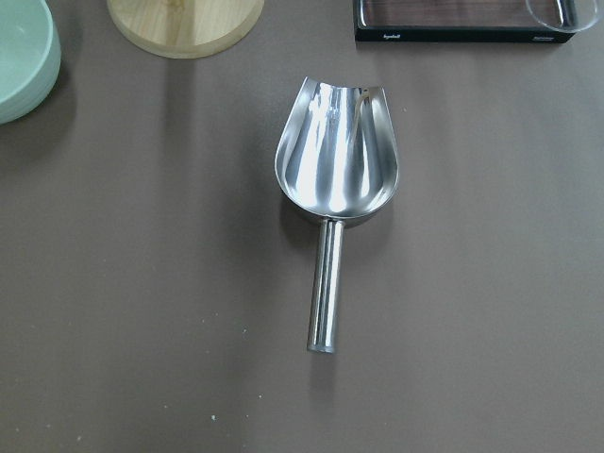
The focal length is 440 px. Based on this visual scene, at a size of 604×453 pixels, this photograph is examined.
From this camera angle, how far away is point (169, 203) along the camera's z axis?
362mm

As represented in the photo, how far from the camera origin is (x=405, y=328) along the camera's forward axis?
341 mm

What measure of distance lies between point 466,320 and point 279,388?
0.508 feet

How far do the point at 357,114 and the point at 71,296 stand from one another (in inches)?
10.71

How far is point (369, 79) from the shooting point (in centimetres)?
40.0

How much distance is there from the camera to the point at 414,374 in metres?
0.333

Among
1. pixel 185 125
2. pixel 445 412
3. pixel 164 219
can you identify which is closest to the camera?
pixel 445 412

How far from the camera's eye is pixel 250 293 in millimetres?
345

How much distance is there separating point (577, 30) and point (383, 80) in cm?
18.5

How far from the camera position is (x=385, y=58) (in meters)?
0.406

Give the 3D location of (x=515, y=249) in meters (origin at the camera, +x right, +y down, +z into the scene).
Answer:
(0.176, 0.020, 0.361)

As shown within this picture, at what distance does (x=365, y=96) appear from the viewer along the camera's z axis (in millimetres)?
373

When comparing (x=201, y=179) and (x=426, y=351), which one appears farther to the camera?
(x=201, y=179)

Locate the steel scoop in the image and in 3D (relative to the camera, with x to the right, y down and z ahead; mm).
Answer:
(338, 171), at (28, -43, 349)

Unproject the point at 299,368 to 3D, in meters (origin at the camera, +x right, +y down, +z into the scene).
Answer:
(-0.003, 0.109, 0.331)

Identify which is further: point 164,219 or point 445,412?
point 164,219

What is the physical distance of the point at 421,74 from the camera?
0.403m

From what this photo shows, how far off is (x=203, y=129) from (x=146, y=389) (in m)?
0.215
